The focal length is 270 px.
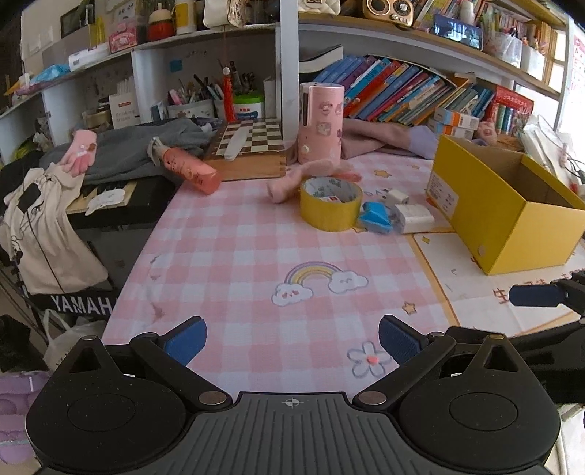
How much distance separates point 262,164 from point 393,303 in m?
0.318

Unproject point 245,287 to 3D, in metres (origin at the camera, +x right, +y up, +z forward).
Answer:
(-0.051, -0.037, 0.284)

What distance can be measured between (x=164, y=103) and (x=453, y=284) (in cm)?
86.3

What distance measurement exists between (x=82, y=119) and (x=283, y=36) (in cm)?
79.6

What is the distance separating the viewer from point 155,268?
0.303 m

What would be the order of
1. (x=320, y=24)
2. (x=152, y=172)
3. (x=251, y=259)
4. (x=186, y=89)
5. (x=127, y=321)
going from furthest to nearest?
(x=186, y=89) > (x=320, y=24) > (x=152, y=172) > (x=251, y=259) > (x=127, y=321)

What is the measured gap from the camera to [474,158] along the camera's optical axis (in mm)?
301

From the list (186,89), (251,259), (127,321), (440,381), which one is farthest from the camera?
(186,89)

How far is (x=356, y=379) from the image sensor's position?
0.208 metres

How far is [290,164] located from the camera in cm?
51.9

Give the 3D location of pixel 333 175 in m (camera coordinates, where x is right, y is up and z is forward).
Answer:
(0.057, 0.114, 0.389)

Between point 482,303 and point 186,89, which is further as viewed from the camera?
point 186,89

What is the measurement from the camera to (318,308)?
26.5 cm

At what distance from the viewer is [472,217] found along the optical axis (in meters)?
0.322

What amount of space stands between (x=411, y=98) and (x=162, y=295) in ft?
2.508

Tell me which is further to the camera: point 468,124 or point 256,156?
point 468,124

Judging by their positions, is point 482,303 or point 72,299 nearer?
point 482,303

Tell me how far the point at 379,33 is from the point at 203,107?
21.40 inches

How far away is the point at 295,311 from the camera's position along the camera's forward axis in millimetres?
262

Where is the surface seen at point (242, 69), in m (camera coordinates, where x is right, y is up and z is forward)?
(-0.165, 0.582, 0.720)

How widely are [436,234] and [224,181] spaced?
36.1 centimetres

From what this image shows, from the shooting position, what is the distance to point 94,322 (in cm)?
76.1

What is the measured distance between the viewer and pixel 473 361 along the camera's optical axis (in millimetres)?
68
